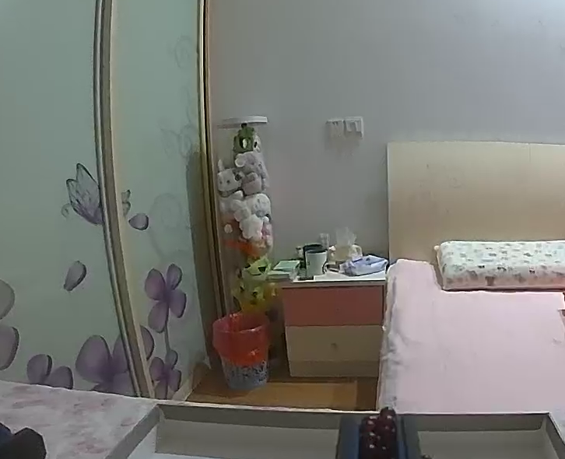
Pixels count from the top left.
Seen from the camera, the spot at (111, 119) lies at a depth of 61.7 in.
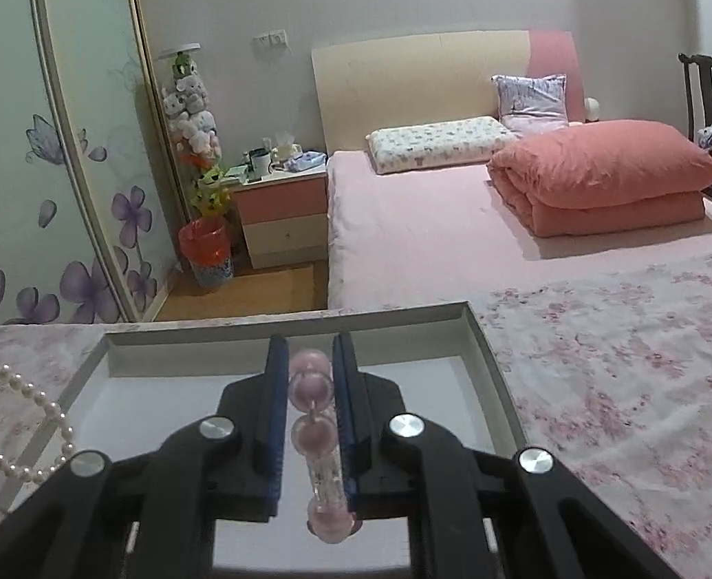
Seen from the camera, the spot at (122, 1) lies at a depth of 59.9 in.
